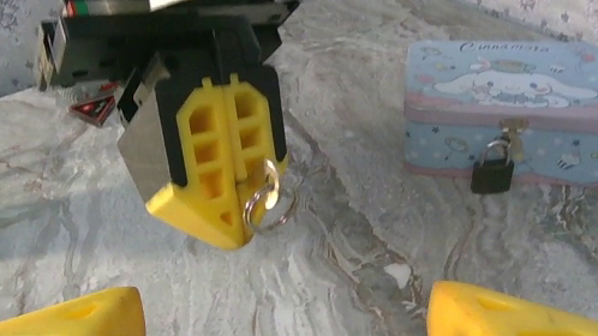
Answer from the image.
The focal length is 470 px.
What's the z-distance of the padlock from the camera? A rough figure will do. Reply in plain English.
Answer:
The z-distance from the camera to the padlock is 39cm.
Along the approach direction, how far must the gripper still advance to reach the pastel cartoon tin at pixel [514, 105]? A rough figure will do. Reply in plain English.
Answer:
The forward offset of the pastel cartoon tin from the gripper's fingertips along the approach axis is 28cm.
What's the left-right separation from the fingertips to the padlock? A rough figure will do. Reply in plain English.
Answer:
The lateral offset of the padlock from the gripper fingertips is 18cm to the right.
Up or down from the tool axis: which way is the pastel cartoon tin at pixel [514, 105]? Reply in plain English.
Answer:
In the tool frame, the vertical direction toward the pastel cartoon tin at pixel [514, 105] is down.
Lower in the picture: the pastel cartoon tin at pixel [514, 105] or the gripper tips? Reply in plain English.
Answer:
In the picture, the gripper tips appear lower than the pastel cartoon tin at pixel [514, 105].
